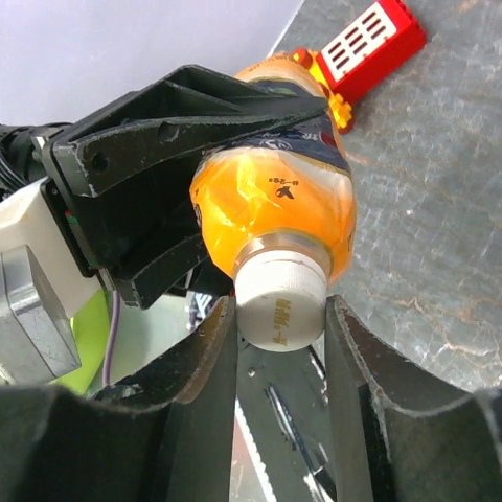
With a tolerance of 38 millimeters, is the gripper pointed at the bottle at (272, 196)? Yes
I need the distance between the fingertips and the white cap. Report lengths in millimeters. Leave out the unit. 15
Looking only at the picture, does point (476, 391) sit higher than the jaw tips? No
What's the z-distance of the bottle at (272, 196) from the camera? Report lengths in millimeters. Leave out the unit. 157
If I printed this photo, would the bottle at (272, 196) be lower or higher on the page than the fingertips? Higher
